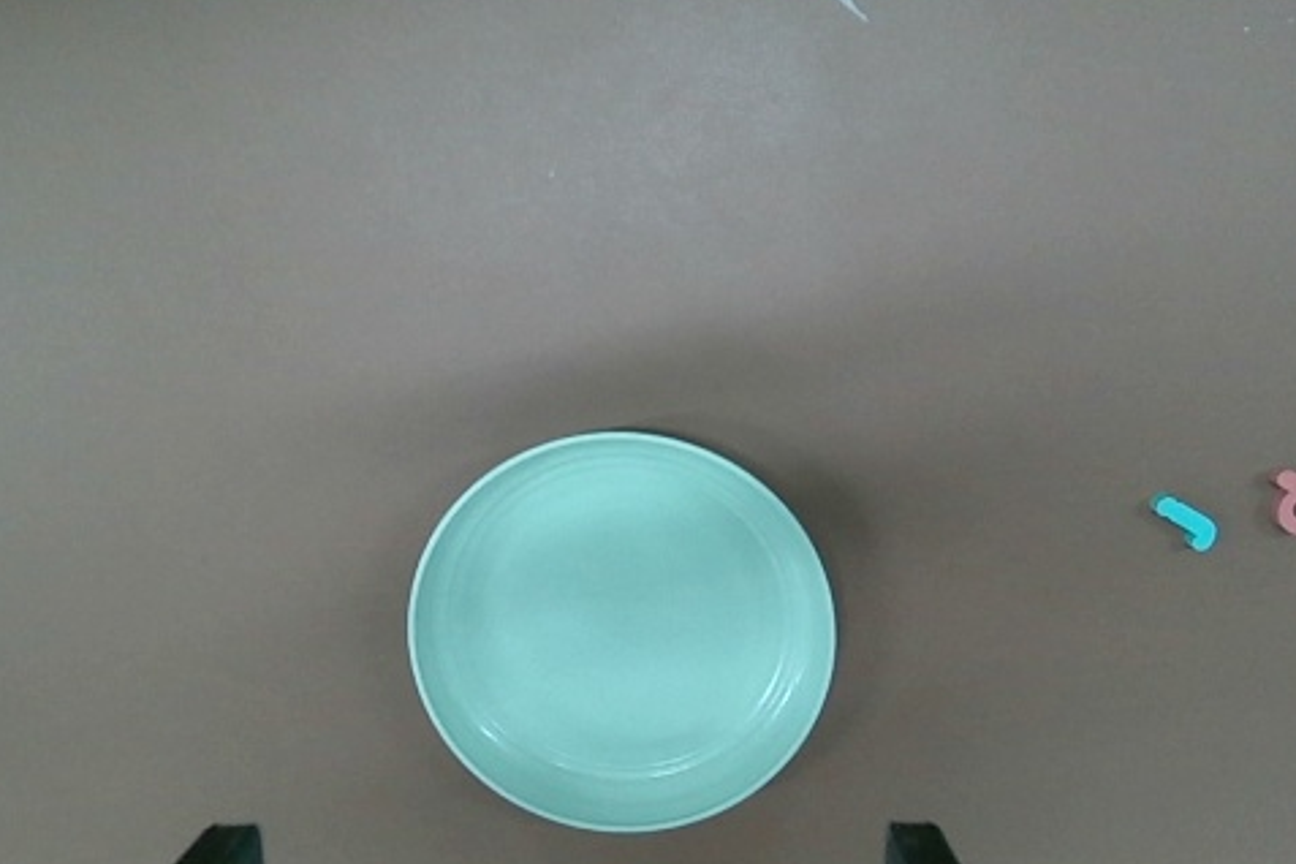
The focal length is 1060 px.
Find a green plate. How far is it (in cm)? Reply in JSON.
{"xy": [620, 626], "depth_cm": 50.2}
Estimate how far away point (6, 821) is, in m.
0.545
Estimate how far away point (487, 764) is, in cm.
50.1
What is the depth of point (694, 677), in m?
0.505
